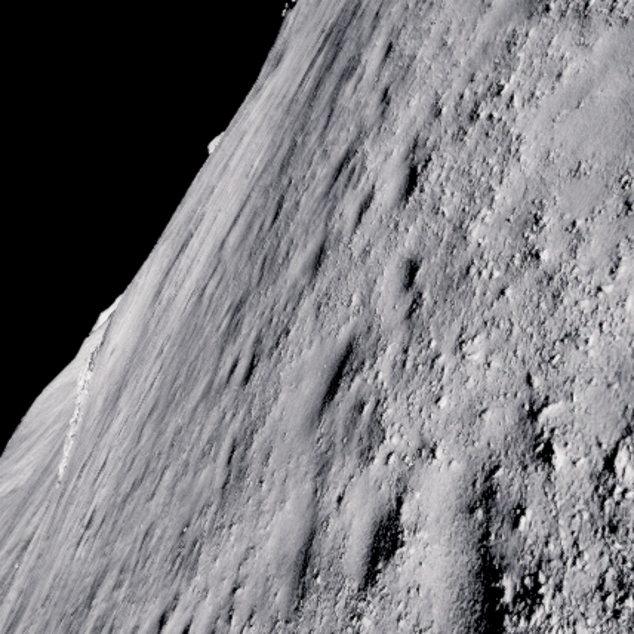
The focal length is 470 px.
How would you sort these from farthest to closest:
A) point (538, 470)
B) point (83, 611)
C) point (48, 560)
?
point (48, 560), point (83, 611), point (538, 470)

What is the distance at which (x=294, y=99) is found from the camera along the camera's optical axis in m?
15.9

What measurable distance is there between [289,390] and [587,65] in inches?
179

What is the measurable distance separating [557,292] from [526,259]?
16.9 inches

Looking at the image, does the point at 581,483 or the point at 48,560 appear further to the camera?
the point at 48,560

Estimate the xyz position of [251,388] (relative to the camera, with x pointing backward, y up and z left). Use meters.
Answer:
(-7.46, -1.10, 0.97)

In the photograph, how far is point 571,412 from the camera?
2.39 metres

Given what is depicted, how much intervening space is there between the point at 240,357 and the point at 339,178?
3.56 m

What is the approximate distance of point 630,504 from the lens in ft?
6.43

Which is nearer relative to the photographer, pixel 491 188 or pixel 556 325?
pixel 556 325

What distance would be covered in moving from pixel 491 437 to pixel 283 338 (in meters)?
4.48

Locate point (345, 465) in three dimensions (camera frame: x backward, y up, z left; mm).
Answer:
(-4196, -1315, -273)

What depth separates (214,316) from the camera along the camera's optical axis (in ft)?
40.5

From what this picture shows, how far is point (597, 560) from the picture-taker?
2.00 meters

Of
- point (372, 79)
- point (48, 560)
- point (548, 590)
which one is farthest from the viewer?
point (48, 560)

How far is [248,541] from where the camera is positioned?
5.42 metres

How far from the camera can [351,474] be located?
13.3ft

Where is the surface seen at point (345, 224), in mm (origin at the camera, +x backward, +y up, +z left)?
(-6542, 1282, -426)

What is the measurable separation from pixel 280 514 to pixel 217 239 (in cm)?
1435

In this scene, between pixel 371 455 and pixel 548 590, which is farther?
pixel 371 455

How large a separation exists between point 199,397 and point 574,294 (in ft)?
28.7

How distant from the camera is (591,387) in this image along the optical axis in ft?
7.65

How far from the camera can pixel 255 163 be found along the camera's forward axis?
57.5 feet
